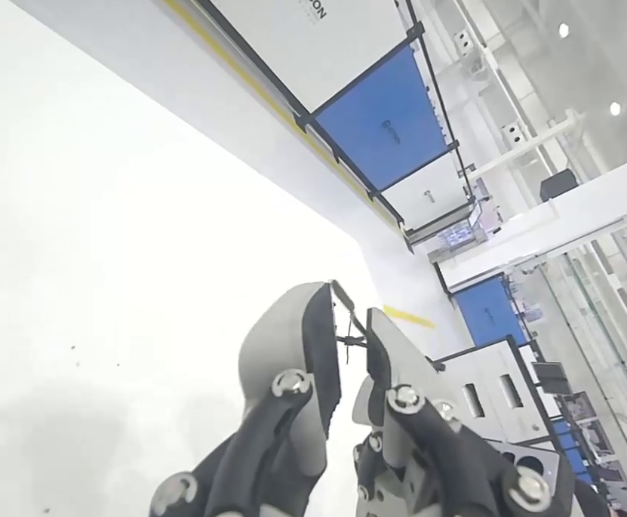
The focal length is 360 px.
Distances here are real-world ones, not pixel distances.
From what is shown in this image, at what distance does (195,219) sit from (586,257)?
5.531 metres

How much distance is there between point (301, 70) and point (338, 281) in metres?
1.920

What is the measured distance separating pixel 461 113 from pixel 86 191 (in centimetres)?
554.3

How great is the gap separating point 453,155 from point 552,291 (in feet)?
9.941

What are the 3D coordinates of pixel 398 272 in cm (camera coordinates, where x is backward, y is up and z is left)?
(-298.1, -13.3, -75.9)

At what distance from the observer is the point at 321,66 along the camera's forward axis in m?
2.171

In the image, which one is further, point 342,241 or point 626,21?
point 626,21

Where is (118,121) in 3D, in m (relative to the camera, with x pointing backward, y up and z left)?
(-0.361, 0.123, 0.178)

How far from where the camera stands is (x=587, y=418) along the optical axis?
3.896m

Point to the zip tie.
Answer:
(348, 330)

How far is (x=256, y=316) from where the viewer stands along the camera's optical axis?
1.286 feet

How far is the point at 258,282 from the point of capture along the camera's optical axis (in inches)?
16.71

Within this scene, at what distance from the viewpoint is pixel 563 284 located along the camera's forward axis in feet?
14.529

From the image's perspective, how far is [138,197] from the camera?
1.103 ft

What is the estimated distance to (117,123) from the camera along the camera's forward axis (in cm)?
35.9

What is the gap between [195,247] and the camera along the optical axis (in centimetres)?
36.7

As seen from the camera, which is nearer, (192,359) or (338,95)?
(192,359)

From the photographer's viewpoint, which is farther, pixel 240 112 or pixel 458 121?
pixel 458 121
